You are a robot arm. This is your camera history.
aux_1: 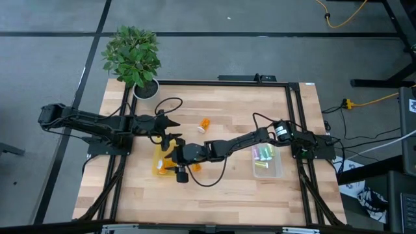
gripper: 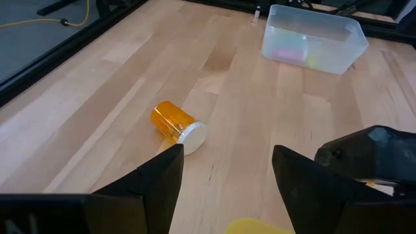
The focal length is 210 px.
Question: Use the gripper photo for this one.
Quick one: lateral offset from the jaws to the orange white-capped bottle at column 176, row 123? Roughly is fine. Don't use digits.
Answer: Left: five centimetres.

